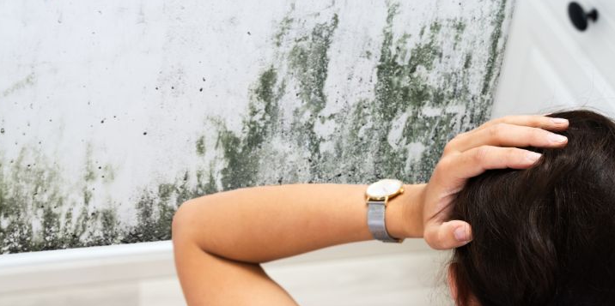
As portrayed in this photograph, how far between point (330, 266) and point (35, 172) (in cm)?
72

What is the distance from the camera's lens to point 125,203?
1736 millimetres

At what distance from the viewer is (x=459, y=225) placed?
0.72 m

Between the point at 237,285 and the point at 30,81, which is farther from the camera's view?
the point at 30,81

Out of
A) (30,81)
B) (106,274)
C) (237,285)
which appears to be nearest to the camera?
(237,285)

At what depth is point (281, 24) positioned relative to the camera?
5.24ft

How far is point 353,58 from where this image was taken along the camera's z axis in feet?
5.56

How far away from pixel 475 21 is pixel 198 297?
1.06 m

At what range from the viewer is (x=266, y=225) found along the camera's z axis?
0.96 meters

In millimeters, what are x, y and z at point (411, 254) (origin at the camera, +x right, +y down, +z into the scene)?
(262, 257, 1955)

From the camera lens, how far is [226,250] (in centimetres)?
98

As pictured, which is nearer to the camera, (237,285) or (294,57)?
(237,285)

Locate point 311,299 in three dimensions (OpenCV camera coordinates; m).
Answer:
(0.01, 0.35, 1.82)

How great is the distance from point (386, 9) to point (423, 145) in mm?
399

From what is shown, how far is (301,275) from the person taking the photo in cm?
187

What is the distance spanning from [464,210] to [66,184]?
3.72 ft

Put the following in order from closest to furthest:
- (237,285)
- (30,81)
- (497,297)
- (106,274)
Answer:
(497,297) < (237,285) < (30,81) < (106,274)

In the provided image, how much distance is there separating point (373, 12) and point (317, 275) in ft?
2.15

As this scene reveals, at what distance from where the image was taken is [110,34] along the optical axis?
1496 millimetres

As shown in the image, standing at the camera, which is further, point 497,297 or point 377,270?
point 377,270

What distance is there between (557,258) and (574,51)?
98cm

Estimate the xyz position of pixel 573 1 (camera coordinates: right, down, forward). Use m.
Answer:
(0.52, -0.30, 1.50)

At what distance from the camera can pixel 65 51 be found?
4.88ft
